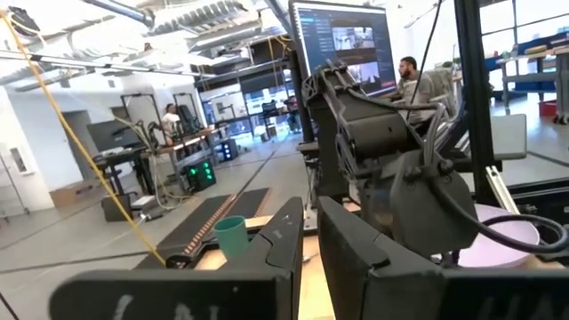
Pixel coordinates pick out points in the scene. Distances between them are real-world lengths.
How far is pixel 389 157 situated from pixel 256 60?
6.39 meters

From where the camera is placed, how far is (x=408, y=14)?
5092 mm

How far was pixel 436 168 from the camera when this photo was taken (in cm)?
22.1

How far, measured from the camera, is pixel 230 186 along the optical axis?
483.9cm

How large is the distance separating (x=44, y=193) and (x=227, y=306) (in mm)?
7227

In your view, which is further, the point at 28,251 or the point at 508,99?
the point at 508,99

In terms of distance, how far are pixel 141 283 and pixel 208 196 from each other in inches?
185.89

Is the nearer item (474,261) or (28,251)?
(474,261)

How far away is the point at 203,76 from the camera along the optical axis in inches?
240.44

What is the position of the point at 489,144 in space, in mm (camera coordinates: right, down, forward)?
(472, -44, 663)

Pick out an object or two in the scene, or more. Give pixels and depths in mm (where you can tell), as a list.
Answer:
- large monitor [342,44]: 1256 mm
- seated person [418,84]

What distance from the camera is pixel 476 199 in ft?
2.31

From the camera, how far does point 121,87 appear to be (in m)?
5.77

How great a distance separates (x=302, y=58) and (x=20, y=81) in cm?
656.8

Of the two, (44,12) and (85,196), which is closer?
(44,12)

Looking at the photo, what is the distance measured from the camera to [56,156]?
5.66 meters

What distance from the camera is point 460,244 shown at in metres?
0.21

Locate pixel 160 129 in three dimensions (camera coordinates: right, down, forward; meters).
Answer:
(-2.295, -0.615, 5.218)
